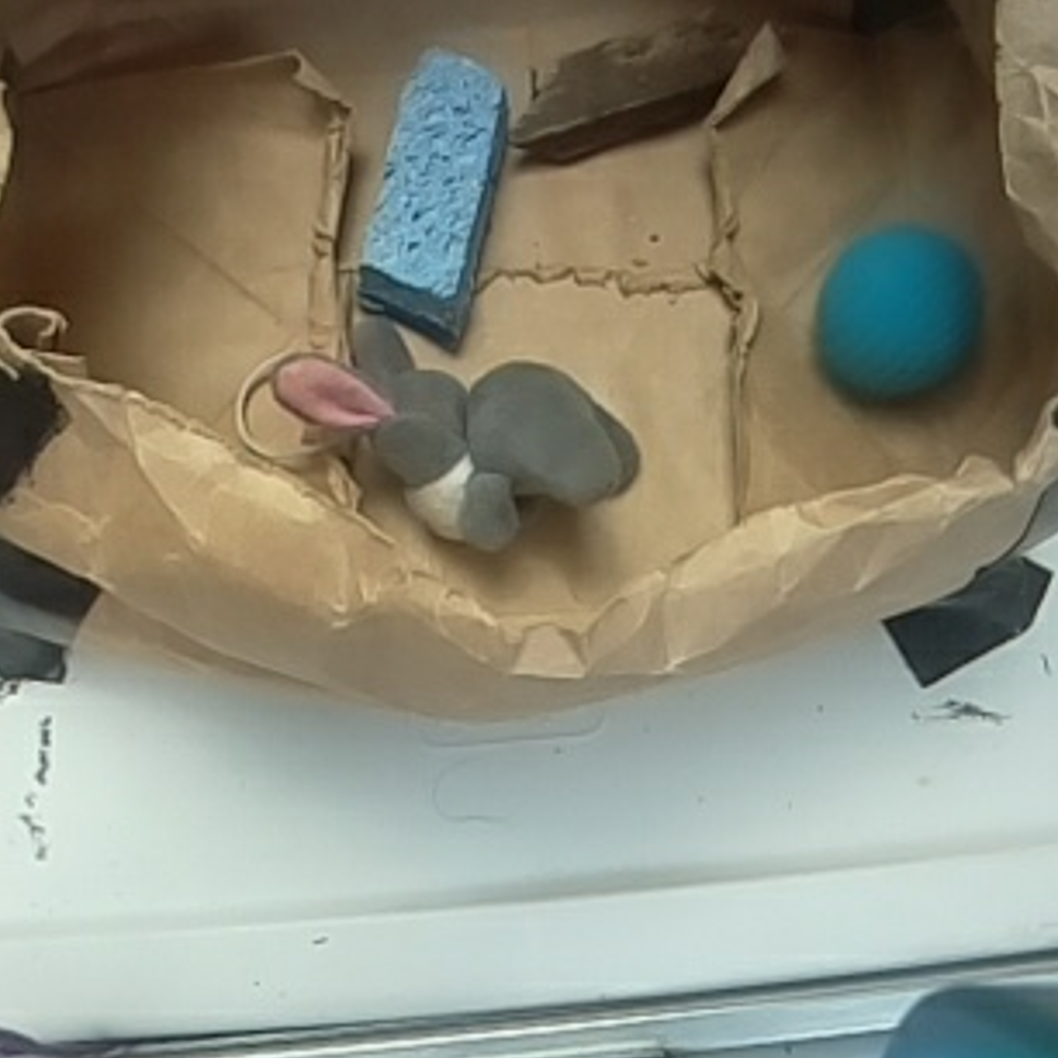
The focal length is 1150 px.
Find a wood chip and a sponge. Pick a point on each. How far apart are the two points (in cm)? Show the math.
Wood chip: at (630, 88), depth ≈ 29.5 cm
Sponge: at (440, 191), depth ≈ 28.5 cm
Difference in the image plane ≈ 6.0 cm
Depth difference = 29.5 - 28.5 = 1.0 cm
Total distance = √(difference in the image plane² + depth difference²) = √(6.0² + 1.0²) = 6.1 cm
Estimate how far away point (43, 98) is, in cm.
30.1
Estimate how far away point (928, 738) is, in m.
0.288
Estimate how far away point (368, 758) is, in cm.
29.2
